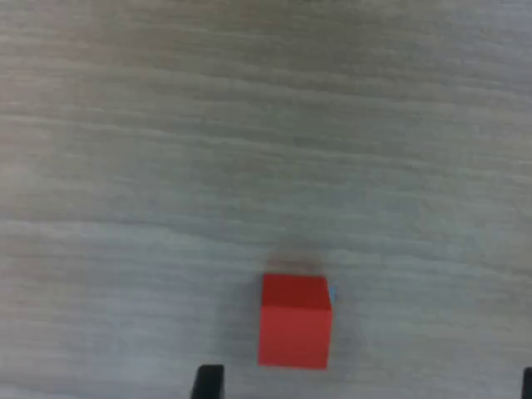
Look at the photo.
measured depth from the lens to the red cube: 0.181 metres
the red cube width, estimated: 0.025 metres
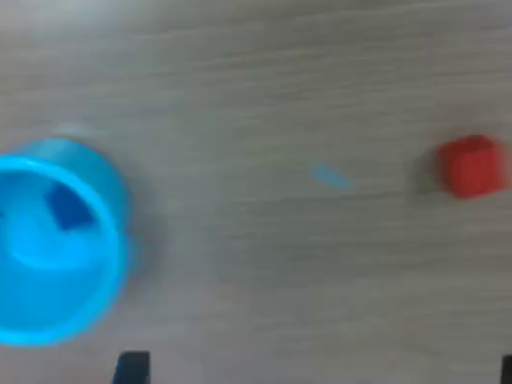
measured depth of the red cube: 0.317 metres
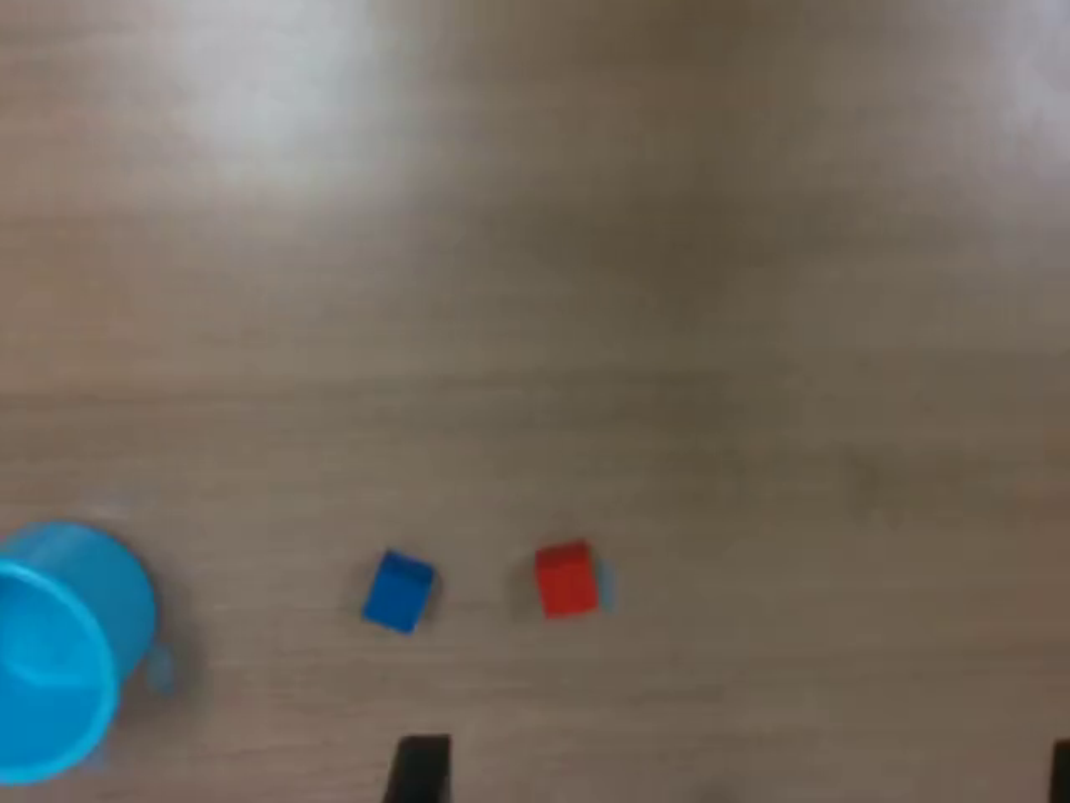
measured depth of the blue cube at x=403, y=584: 0.461 metres
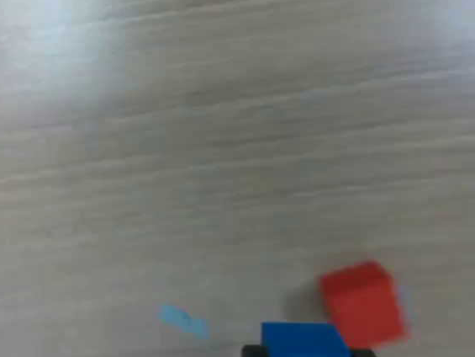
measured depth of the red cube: 0.199 metres
